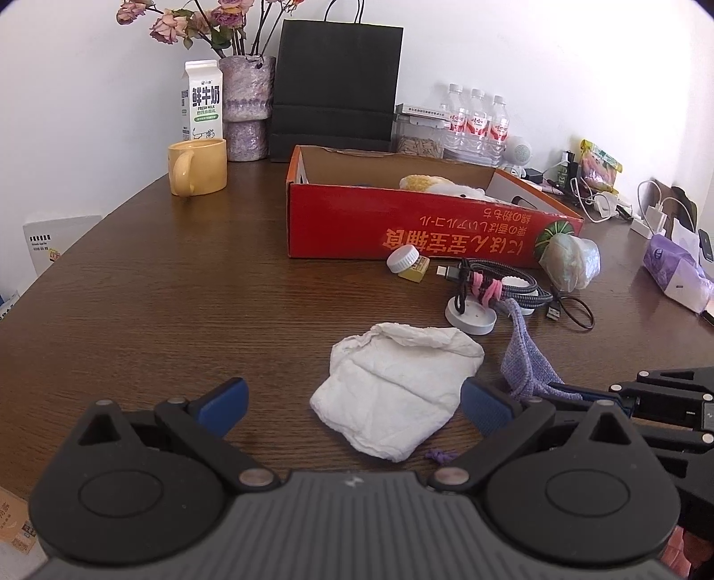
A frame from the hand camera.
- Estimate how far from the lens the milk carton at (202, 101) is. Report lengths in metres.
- 0.508 m.
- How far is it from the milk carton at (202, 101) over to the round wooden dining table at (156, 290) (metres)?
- 0.475 m.
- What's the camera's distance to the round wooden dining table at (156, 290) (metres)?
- 0.241 m.
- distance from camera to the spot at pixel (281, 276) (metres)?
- 0.274 m.
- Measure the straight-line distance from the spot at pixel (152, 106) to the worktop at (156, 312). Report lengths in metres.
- 0.724 m.
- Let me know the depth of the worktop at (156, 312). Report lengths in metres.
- 0.218 m.
